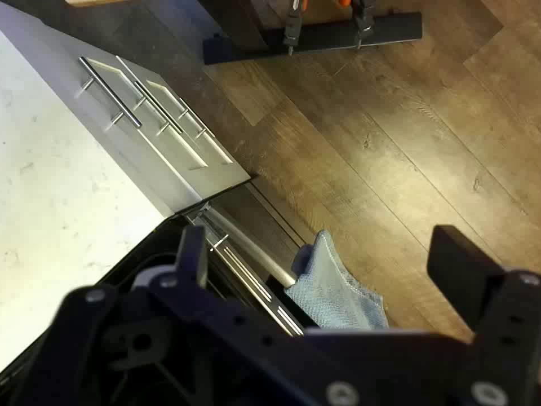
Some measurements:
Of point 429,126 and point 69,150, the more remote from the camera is point 429,126.
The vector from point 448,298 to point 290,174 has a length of 128.0 centimetres.
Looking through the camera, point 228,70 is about 140.7 centimetres away.
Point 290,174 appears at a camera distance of 142.3 centimetres.
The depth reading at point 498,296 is 10.5 centimetres.
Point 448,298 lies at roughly 14.9 centimetres from the camera.
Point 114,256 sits 56.5 centimetres from the camera.
